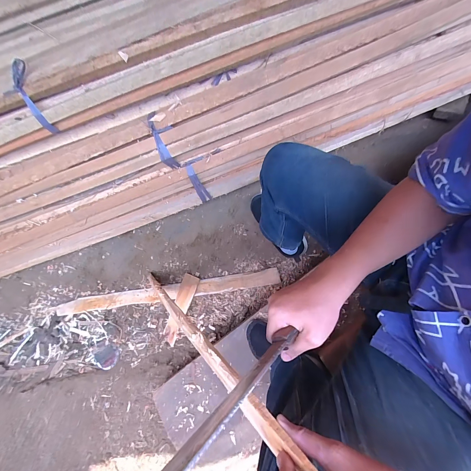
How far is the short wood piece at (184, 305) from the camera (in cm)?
90.7
